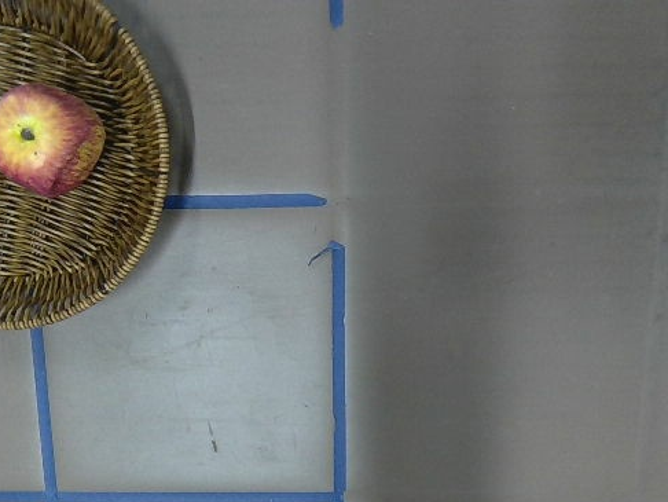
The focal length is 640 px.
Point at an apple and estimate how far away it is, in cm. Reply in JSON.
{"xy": [46, 136], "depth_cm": 40.3}
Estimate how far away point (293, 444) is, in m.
0.51
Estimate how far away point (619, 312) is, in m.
0.48
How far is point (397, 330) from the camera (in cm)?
49.1
